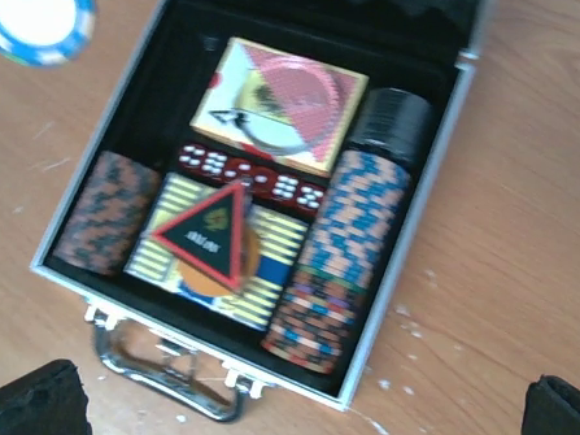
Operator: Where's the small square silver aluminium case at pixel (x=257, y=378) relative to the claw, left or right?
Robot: left
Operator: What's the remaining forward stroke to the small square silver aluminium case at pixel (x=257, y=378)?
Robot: 5.2 inches
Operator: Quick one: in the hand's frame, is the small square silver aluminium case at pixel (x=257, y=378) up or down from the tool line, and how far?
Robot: down by 5.1 inches
